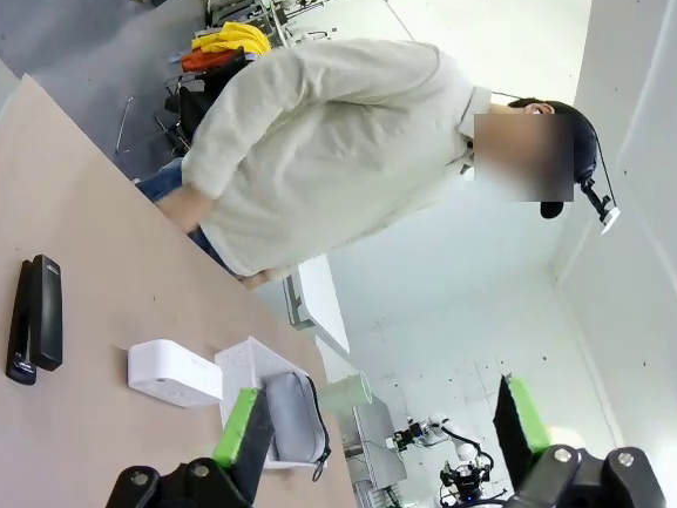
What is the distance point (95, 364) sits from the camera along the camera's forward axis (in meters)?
0.408

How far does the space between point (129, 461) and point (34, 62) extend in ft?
5.509

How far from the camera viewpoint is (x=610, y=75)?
1.844 meters

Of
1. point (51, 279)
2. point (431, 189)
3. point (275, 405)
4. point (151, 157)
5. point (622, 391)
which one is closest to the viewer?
point (51, 279)

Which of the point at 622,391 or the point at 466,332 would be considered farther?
the point at 466,332

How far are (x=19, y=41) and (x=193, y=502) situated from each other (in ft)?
6.188

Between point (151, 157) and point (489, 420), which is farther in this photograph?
point (489, 420)

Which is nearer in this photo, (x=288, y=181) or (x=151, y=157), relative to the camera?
(x=288, y=181)

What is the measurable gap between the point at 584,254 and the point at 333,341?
6.753 feet

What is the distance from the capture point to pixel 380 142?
782 mm

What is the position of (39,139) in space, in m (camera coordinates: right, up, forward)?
(-0.360, 0.139, 0.410)

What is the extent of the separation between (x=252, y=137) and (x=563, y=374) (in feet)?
10.007

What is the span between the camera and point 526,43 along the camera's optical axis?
235.3 cm

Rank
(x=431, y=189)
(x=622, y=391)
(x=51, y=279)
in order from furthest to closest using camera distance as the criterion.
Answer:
(x=622, y=391)
(x=431, y=189)
(x=51, y=279)

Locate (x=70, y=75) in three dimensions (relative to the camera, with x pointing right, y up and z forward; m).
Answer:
(-1.217, 0.811, 1.545)

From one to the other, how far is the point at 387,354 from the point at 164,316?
2.882 m

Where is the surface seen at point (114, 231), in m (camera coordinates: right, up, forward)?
(-0.305, 0.031, 0.524)

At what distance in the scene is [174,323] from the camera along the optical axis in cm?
60.1

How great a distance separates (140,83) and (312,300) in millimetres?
1763

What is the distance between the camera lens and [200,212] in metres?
0.774

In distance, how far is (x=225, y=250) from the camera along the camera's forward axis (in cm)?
87.9

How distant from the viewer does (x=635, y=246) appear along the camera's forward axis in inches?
79.29

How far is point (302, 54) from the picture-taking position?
0.688 m
